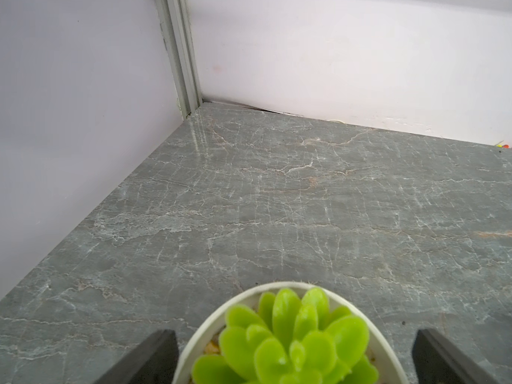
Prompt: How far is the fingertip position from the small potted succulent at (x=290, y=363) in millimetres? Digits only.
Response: 23

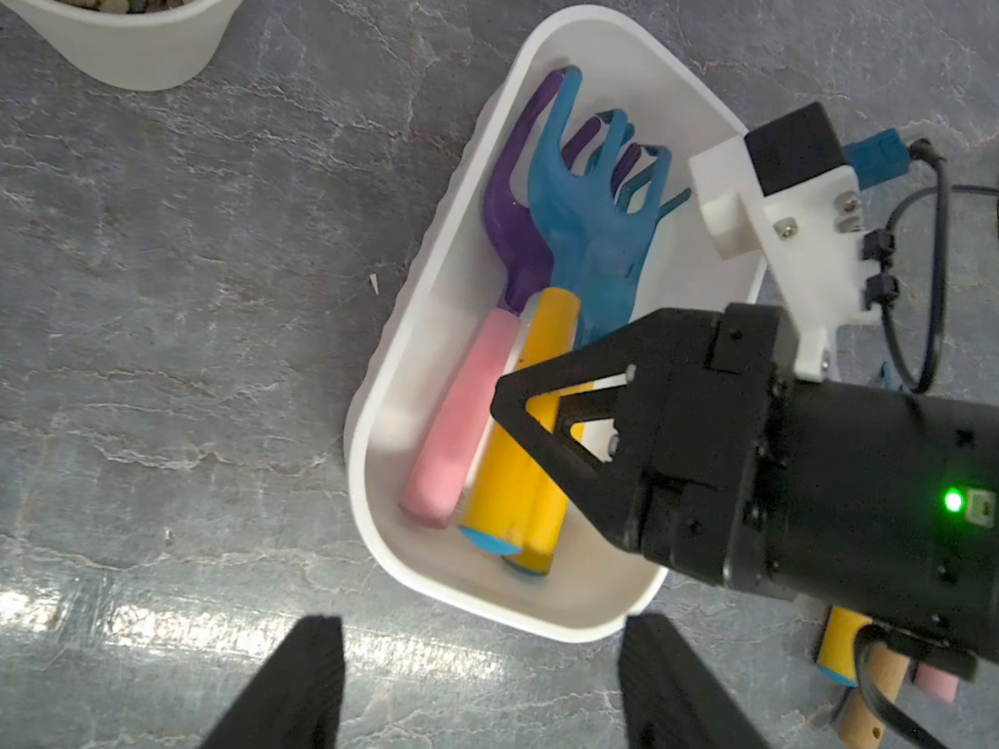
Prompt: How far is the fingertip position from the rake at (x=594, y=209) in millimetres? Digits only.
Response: 208

